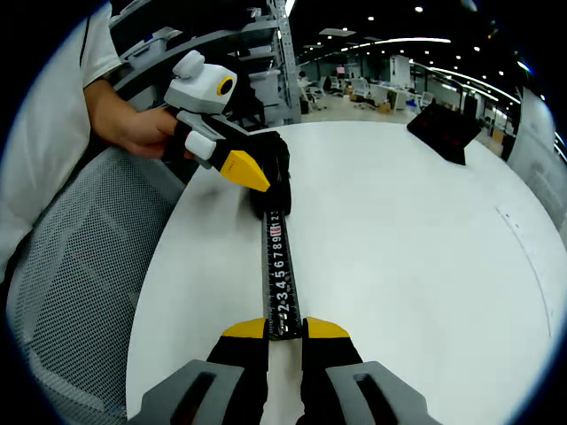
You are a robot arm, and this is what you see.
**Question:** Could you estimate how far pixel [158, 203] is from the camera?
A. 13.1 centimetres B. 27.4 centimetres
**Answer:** B

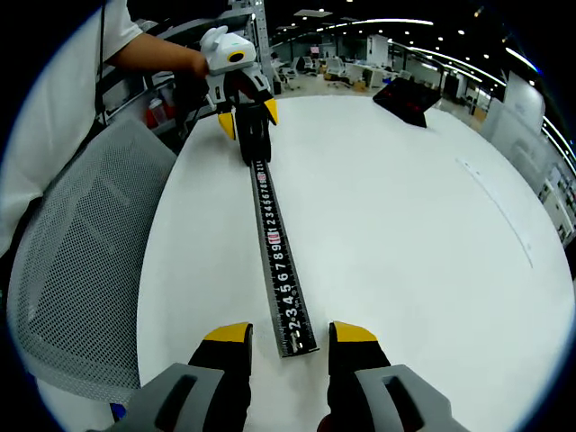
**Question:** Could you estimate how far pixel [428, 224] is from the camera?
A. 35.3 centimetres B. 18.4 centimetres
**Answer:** B

